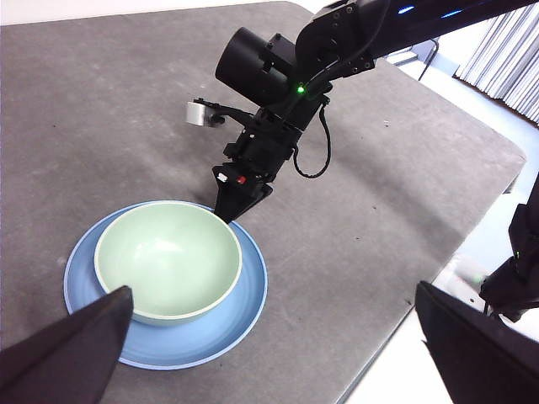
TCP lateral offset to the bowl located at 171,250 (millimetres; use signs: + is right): -119
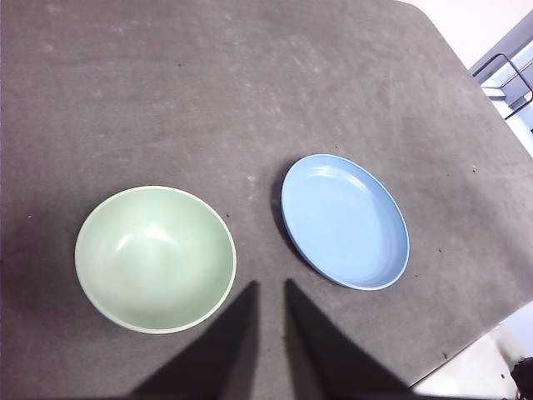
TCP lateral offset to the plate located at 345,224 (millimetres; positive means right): 98
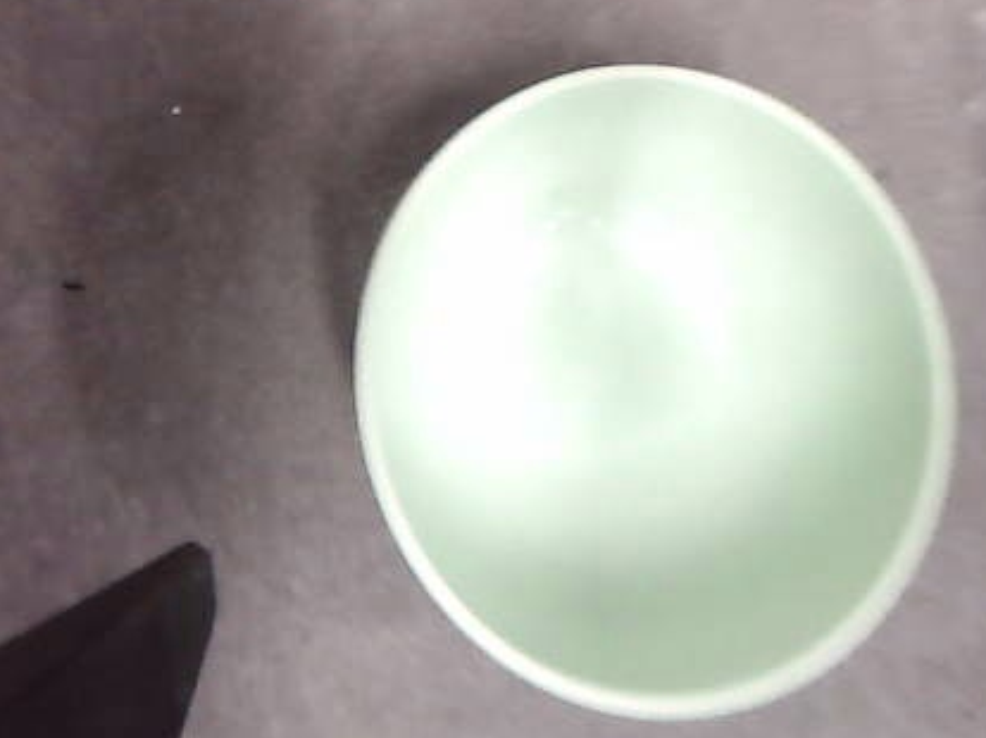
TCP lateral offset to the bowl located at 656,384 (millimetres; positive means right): 9
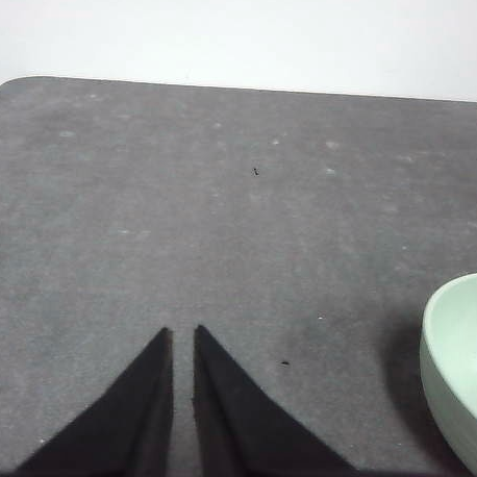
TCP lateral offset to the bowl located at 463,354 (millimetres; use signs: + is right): 147
